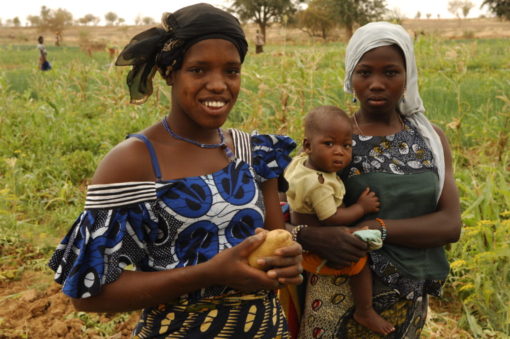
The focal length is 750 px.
- Where along the depth axis is the black head wrap at (x=175, y=44), counting from the camera? Tell me briefly.
- Depth: 1.83 metres.
- Measure the potato at (x=270, y=246) for me, longest side. Tell me briefly.
- Roughly 0.12 metres.
- Do you think the green fabric wrap at (x=403, y=207) or the potato at (x=270, y=246) is closer to the camera? Answer in a sentence.
- That would be the potato.
- What's the distance from my viewpoint to the beaded necklace at (x=202, y=145)? Tell me briefly.
- Looks like 1.92 metres.
- How long is the off-shoulder ruffle sleeve at (x=105, y=237), measured along its longest visible side? Tell me briefly.
- Somewhere around 0.33 metres.
